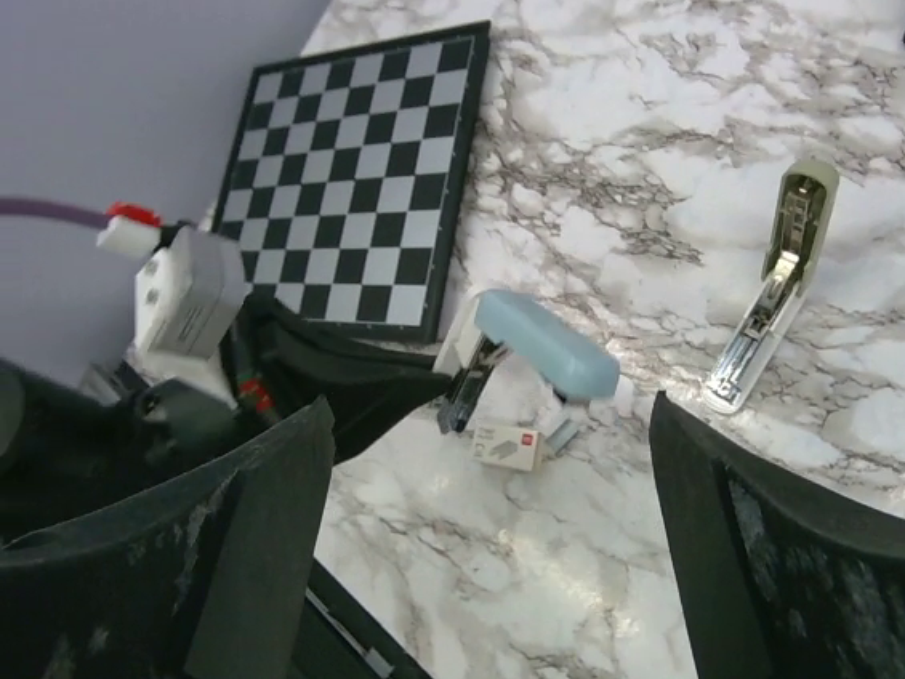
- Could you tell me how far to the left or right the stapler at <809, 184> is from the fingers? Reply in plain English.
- Measured sideways from the fingers, the position of the stapler at <809, 184> is 171 millimeters right.
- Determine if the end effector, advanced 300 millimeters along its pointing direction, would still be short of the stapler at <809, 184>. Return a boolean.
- False
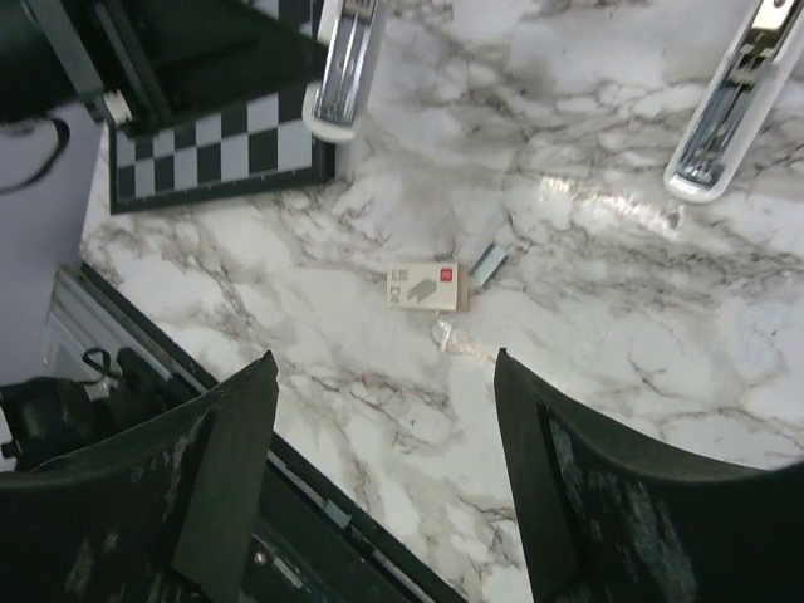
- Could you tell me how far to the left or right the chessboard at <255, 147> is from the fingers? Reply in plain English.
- Measured sideways from the fingers, the position of the chessboard is 115 millimeters left.
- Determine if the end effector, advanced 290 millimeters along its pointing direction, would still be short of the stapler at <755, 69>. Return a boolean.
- False
